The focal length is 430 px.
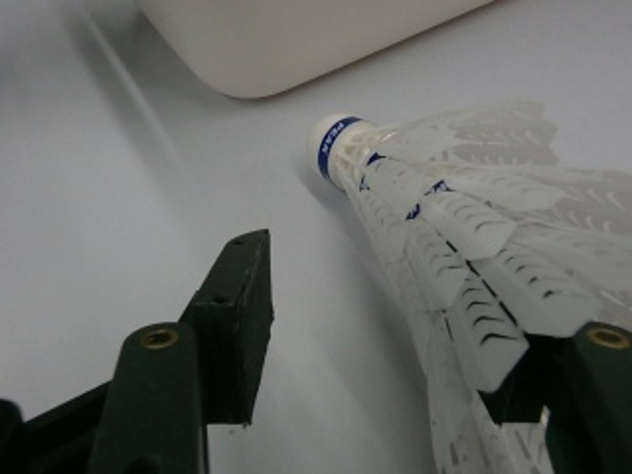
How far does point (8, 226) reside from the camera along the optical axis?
17.1 centimetres

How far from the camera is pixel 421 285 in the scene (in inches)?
3.57

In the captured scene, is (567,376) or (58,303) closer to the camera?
(567,376)

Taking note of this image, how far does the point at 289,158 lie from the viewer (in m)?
0.179

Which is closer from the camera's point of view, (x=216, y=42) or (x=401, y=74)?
(x=216, y=42)

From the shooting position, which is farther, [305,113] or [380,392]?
[305,113]

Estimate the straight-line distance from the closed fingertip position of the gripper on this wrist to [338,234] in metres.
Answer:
0.042

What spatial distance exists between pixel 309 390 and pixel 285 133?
4.43 inches

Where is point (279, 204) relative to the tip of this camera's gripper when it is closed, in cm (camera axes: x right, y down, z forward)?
(-2.4, -1.9, 5.3)

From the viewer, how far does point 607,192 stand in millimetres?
150

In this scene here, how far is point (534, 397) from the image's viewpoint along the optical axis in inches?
2.67

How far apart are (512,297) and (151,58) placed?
23.5 centimetres

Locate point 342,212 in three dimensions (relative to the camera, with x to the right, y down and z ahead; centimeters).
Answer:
(1.0, -0.9, 16.0)

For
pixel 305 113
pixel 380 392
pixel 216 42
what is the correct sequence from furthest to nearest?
pixel 305 113
pixel 216 42
pixel 380 392

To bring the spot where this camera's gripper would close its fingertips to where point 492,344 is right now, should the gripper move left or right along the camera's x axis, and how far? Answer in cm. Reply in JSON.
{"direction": "right", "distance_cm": 1.8}

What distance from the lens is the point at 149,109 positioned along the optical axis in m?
0.209

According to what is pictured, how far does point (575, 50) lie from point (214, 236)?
7.65 inches

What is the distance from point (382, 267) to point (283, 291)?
3.4 centimetres

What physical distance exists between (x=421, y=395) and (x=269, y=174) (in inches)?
4.00

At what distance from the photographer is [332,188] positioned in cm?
16.7

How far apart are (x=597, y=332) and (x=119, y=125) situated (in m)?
0.206

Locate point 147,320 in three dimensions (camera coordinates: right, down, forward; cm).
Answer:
(-5.5, 2.7, 14.0)

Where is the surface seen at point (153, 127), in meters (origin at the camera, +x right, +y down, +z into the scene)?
(-0.076, -0.051, 0.201)

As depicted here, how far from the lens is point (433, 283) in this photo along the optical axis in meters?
0.085

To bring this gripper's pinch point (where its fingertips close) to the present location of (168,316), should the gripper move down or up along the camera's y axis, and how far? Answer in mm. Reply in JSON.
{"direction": "down", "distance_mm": 20}

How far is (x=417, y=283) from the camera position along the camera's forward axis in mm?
92

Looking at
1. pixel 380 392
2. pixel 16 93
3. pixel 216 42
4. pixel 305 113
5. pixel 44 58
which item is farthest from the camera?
pixel 44 58
